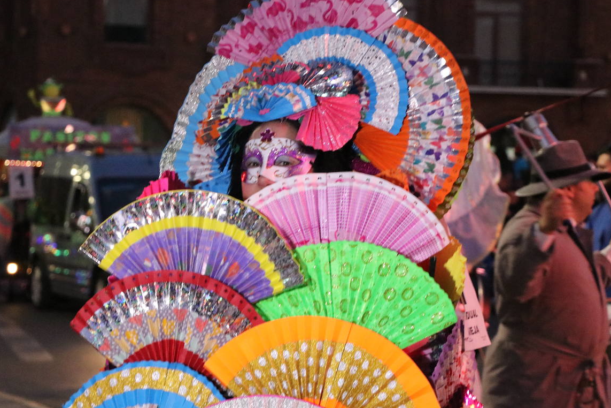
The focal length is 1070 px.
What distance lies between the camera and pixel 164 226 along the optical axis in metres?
2.56

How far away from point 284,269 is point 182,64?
26.8 meters

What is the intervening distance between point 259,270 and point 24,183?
46.2 feet

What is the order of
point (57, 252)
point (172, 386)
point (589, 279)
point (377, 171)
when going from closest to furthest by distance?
point (172, 386), point (377, 171), point (589, 279), point (57, 252)

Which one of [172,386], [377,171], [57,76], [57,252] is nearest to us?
[172,386]

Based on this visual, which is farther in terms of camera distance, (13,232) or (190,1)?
(190,1)

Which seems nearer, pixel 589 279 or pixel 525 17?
pixel 589 279

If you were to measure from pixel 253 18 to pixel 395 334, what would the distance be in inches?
43.9

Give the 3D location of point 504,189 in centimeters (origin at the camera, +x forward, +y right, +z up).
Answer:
(1170, 219, 16)

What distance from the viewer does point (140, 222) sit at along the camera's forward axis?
8.44 ft

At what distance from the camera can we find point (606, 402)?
4.97 metres

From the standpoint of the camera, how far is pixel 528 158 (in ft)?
17.2

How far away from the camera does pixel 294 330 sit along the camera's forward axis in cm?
240

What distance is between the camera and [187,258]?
101 inches

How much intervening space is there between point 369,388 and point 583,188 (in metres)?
3.10

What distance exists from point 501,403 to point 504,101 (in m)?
26.1

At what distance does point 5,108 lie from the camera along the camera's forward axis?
3040cm

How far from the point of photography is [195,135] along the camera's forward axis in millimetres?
3104

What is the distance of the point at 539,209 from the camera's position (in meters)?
5.10

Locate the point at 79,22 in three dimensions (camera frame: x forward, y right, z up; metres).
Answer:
(27.72, -5.85, 4.69)

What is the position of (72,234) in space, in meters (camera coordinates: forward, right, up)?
(13.33, -2.90, -0.38)

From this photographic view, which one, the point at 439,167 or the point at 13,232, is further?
the point at 13,232

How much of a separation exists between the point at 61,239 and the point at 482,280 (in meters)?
7.92
